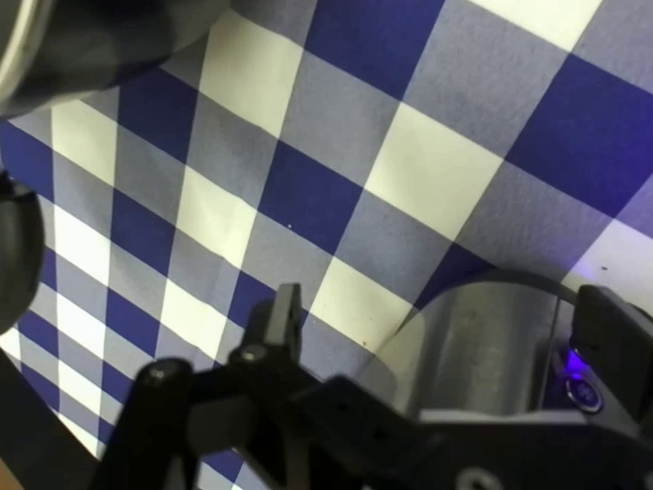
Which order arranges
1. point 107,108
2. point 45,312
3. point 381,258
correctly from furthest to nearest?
point 45,312, point 107,108, point 381,258

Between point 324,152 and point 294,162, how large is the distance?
0.016m

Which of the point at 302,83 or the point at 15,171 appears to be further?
the point at 15,171

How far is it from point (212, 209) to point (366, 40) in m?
0.119

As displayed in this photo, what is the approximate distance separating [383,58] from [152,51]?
0.079m

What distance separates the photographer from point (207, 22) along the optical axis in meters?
0.177

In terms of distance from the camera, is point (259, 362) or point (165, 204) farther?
point (165, 204)

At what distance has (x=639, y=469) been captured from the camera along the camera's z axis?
7.3 centimetres

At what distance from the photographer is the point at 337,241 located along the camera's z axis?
230 mm

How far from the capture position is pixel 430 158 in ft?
0.628

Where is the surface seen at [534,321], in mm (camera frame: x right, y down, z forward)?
(67, 24, 158)

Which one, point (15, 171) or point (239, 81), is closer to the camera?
point (239, 81)

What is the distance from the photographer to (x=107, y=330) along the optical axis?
1.174 ft

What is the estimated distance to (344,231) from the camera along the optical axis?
22.6 cm

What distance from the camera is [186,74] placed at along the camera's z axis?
8.82 inches

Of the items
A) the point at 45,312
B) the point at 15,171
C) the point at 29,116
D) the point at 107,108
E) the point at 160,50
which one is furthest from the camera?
the point at 45,312

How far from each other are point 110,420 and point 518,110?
1.328ft

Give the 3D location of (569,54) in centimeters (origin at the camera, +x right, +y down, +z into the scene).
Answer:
(7.6, -6.0, 15.5)

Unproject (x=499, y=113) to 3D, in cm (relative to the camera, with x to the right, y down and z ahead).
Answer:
(6.0, -4.6, 17.2)

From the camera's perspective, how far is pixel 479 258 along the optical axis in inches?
7.95

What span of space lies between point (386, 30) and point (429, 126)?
0.123ft

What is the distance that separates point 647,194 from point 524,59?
0.199ft

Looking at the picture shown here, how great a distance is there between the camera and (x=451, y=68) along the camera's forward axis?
17.3 cm
